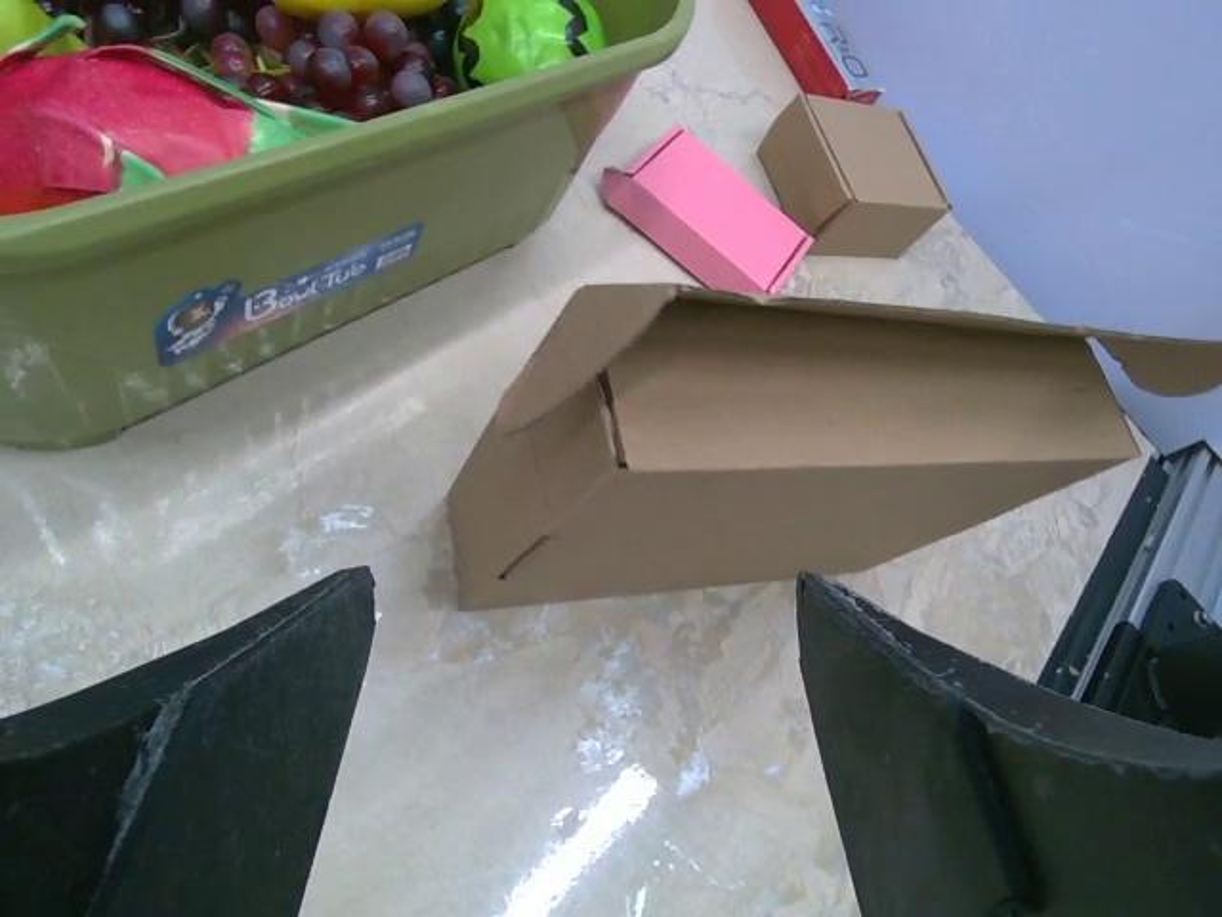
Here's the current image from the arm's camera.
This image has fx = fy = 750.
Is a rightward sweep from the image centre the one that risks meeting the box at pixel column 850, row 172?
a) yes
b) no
a
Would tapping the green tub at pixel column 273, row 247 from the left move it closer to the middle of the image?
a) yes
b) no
a
